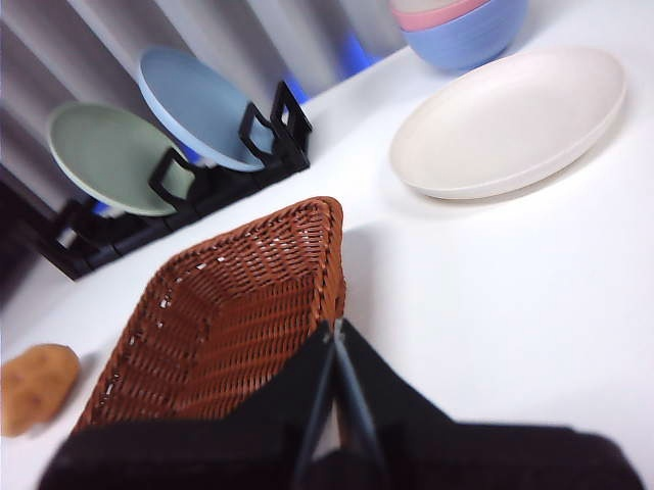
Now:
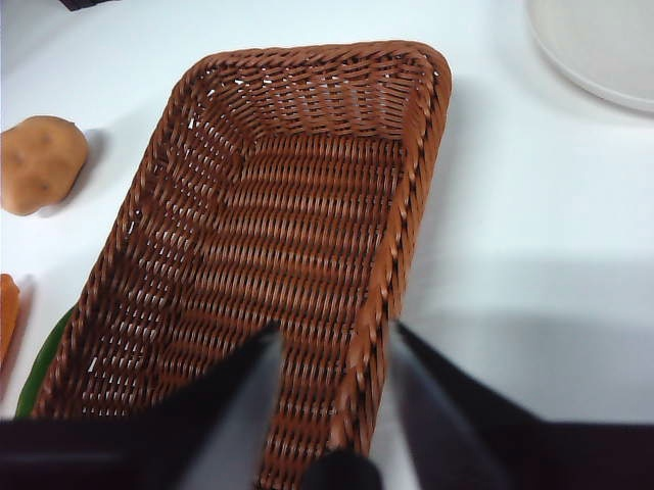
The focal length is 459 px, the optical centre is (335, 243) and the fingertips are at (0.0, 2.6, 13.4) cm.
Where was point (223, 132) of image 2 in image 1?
[190, 307]
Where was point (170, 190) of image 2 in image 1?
[144, 355]
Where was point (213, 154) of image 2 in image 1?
[182, 325]
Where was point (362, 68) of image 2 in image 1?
[284, 225]
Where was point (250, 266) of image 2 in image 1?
[218, 401]
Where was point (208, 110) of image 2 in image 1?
[177, 292]
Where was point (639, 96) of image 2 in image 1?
[474, 186]
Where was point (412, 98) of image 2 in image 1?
[322, 231]
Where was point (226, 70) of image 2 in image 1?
[189, 260]
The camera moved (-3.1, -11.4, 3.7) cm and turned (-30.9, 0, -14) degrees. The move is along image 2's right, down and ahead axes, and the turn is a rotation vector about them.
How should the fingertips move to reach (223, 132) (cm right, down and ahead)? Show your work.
In image 1: (190, 307)
Lens distortion: small
With the camera's turn undone = (190, 307) rotated by (30.9, 0, 14) degrees = (196, 8)
Shift in y = 8 - 132 = -124 px
Pixels from centre = 8 - 243 = -235 px
Depth = (focal length * move down - pixels from centre * move ahead) / shift = (459 * (-11.4) - (-235) * 3.7) / (-124) = (-5232.6 - (-869.5)) / (-124) = -4363.1 / (-124) = 35.2 cm
Right of the camera = (x - centre x) * depth / focal length = (223 - 335) * 35.2 / 459 = -8.6 cm
Down from the camera = (y - centre y) * depth / focal length = (132 - 243) * 35.2 / 459 = -8.5 cm
Offset = (right, down, depth) - fingertips = (-8.6, -8.5, 35.2) - (0.0, 2.6, 13.4) = (-8.6, -11.1, 21.8) cm
If I closed now, would that point be between the fingertips? no
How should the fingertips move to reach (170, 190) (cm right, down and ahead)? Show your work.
In image 1: (144, 355)
Lens distortion: small
With the camera's turn undone = (144, 355) rotated by (30.9, 0, 14) degrees = (145, 50)
Shift in y = 50 - 190 = -140 px
Pixels from centre = 50 - 243 = -193 px
Depth = (focal length * move down - pixels from centre * move ahead) / shift = (459 * (-11.4) - (-193) * 3.7) / (-140) = (-5232.6 - (-714.1)) / (-140) = -4518.5 / (-140) = 32.3 cm
Right of the camera = (x - centre x) * depth / focal length = (170 - 335) * 32.3 / 459 = -11.6 cm
Down from the camera = (y - centre y) * depth / focal length = (190 - 243) * 32.3 / 459 = -3.7 cm
Offset = (right, down, depth) - fingertips = (-11.6, -3.7, 32.3) - (0.0, 2.6, 13.4) = (-11.6, -6.3, 18.9) cm
If I closed now, would that point be between the fingertips? no
